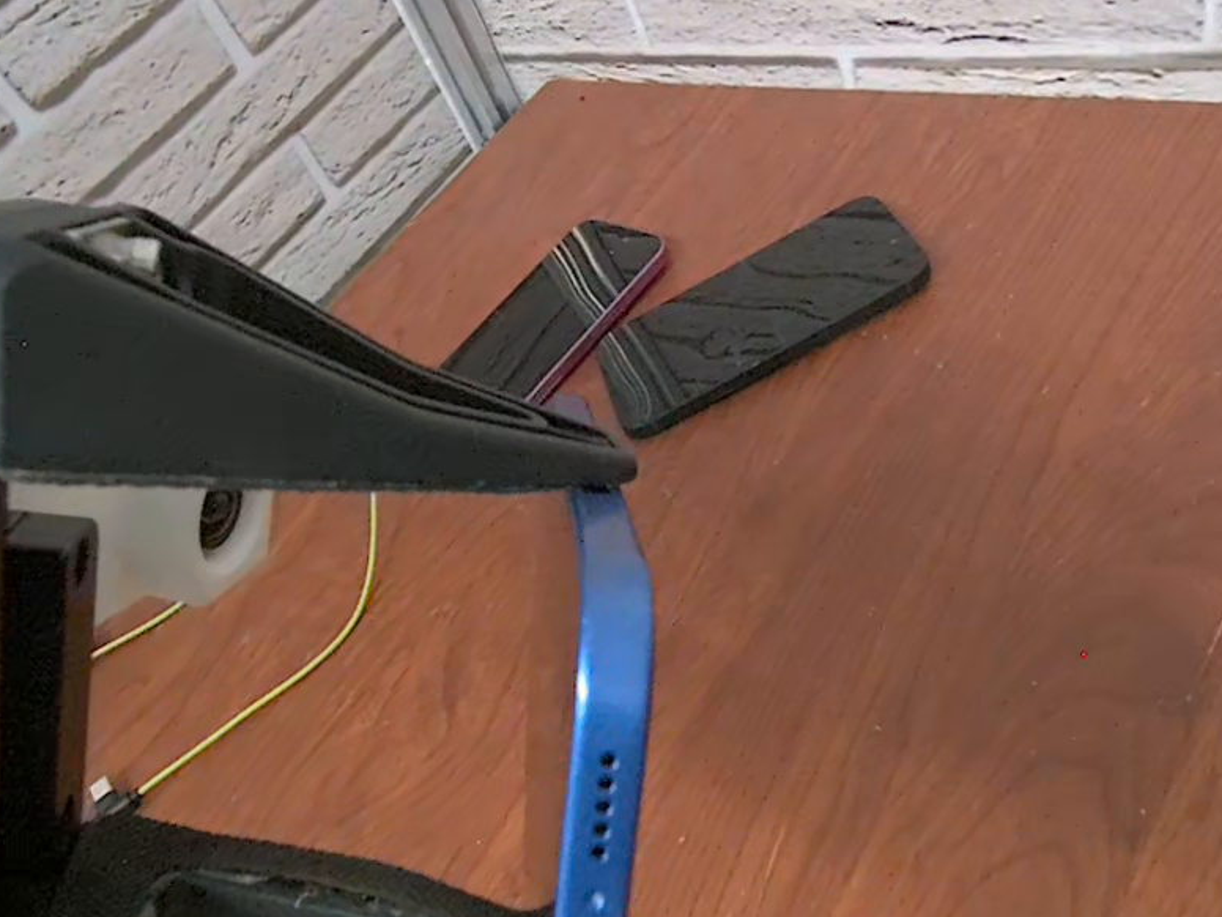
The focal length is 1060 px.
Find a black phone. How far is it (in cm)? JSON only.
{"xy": [846, 270], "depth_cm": 46.0}
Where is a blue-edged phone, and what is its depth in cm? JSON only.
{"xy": [614, 572], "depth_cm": 12.6}
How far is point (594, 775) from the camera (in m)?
0.12
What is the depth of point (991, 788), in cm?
30.2
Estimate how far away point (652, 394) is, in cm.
45.3
